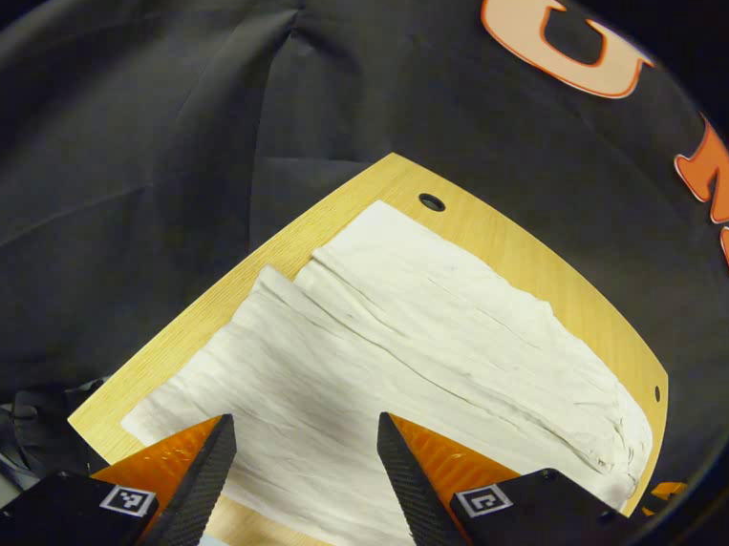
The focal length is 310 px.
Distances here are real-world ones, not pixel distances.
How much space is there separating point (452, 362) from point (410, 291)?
10.9 centimetres

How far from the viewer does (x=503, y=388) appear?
0.310 metres

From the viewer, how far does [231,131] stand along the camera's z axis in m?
0.467

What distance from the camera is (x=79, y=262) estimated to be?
385 millimetres

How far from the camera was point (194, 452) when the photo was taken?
87 millimetres

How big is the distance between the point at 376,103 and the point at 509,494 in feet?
2.220

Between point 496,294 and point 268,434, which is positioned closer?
point 268,434

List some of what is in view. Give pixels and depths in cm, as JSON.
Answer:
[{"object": "light wooden table", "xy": [525, 238], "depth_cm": 60.3}, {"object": "booth", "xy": [96, 160], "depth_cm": 30.4}]

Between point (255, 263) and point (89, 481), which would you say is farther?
point (255, 263)

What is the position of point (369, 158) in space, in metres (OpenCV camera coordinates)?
(0.021, -0.303, 0.673)

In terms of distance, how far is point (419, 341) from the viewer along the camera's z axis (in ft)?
1.057

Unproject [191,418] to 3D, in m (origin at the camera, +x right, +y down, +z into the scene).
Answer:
(-0.134, 0.133, 0.189)

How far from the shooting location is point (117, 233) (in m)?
0.422

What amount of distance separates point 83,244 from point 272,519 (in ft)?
1.854

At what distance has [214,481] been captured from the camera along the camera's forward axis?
0.085 meters

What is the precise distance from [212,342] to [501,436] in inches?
12.67

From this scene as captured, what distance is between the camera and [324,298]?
0.320 m
